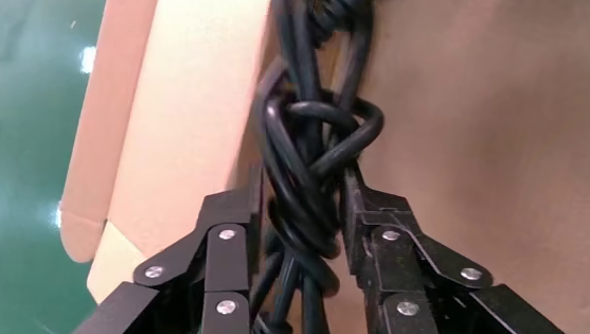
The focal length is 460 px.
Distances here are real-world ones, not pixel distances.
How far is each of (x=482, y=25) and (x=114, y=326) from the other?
0.201 metres

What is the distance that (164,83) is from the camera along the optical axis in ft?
1.077

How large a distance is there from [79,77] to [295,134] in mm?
335

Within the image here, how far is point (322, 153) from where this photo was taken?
0.151 metres

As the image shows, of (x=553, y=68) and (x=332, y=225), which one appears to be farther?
(x=553, y=68)

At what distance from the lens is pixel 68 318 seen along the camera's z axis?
0.378 m

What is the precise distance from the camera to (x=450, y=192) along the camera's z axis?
21.6 centimetres

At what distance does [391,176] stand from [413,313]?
144 mm

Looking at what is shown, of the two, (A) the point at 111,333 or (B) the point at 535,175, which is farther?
(B) the point at 535,175

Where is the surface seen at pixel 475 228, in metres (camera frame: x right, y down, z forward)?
(0.080, 0.028, 0.209)

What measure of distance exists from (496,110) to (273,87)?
113mm

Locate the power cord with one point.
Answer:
[315,157]

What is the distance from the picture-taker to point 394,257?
0.369 feet

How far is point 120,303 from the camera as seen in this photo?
96 mm

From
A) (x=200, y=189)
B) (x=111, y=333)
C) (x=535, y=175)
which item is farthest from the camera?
(x=200, y=189)

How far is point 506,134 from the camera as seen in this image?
206 millimetres

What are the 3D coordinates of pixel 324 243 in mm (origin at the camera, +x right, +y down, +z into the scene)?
(9, 25, 149)

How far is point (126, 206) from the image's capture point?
1.118 ft
